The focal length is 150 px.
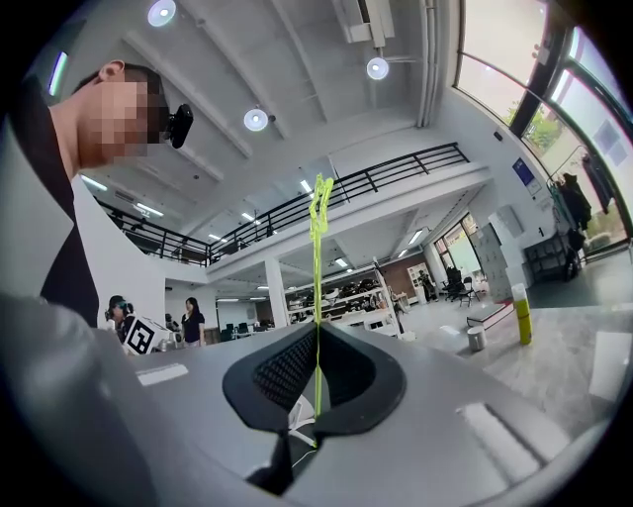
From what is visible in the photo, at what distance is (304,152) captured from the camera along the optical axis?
4.09 metres

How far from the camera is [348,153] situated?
3752 mm

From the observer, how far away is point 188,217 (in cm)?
555.1

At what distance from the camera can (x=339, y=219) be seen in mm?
2927

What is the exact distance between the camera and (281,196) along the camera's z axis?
6.23m

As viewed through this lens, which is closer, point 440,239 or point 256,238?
point 256,238

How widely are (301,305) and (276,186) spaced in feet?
15.50

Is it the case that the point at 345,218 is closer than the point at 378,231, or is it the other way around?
the point at 345,218

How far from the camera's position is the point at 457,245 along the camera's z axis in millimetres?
4445

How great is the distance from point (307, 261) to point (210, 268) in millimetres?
3121

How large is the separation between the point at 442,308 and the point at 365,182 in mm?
4831

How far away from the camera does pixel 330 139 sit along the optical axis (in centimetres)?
387.9

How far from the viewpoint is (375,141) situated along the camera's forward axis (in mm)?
3567

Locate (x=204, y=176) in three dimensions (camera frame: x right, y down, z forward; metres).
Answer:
(-4.363, -2.768, 4.511)

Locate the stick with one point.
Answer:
(318, 287)

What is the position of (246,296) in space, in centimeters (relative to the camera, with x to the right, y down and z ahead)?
(-335.1, 216.0, 634.3)

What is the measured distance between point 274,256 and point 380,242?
3.50m

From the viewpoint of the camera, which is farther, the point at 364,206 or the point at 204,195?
the point at 204,195
